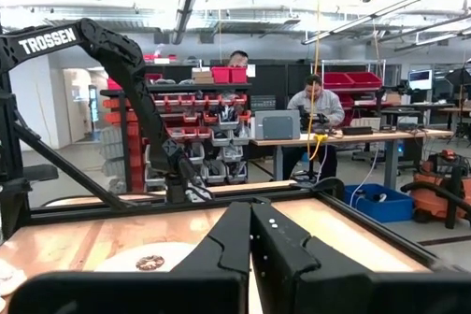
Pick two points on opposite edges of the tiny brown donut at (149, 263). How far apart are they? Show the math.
True size: about 4.3 cm
Edges: (136, 263), (164, 263)
Size in pixels = 164 - 136 = 28 px
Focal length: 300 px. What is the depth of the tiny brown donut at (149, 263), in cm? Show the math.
Distance from the camera = focal length * true size / size in pixels = 300 * 4.3 / 28 = 46.1 cm
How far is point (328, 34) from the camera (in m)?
4.776
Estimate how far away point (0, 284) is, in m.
0.435
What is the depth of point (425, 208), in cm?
239.4
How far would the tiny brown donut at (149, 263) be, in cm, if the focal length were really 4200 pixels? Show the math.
Distance from the camera = focal length * true size / size in pixels = 4200 * 4.3 / 28 = 645.0 cm
